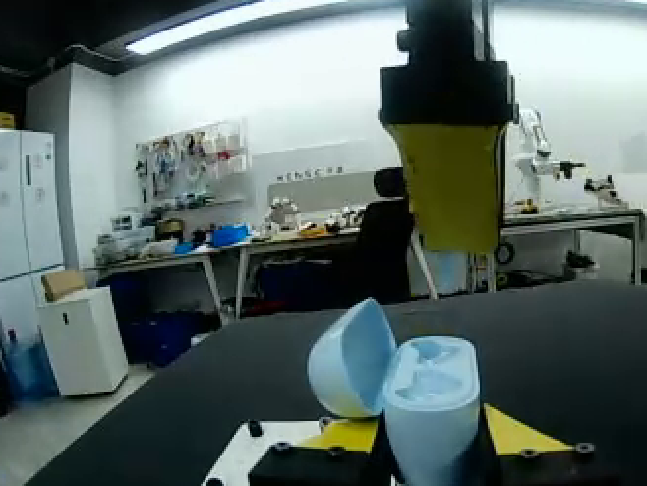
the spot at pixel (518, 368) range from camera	355 millimetres.
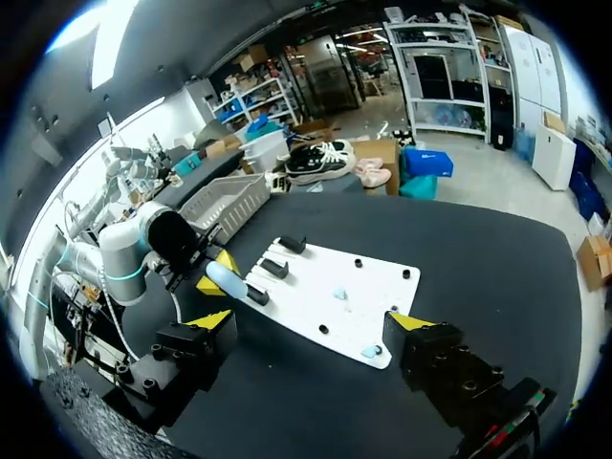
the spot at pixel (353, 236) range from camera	381 millimetres.
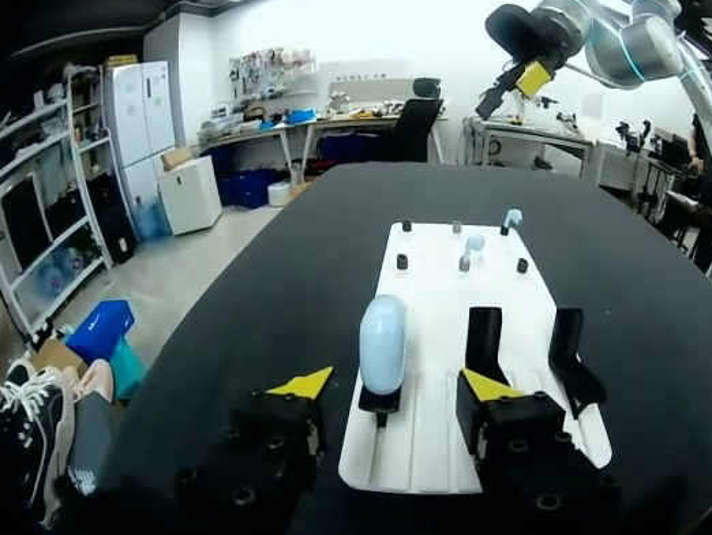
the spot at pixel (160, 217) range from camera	2351 millimetres.
